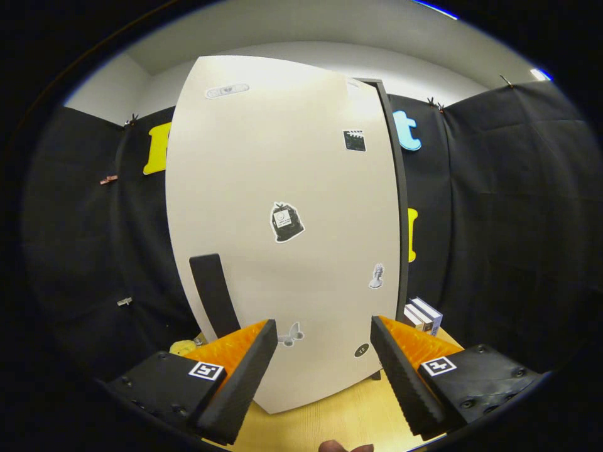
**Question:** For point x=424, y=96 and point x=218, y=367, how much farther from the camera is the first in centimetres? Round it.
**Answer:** 76 cm

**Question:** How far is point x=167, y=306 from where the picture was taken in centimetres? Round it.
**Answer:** 75 cm

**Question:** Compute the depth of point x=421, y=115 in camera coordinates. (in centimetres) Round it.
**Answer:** 83 cm

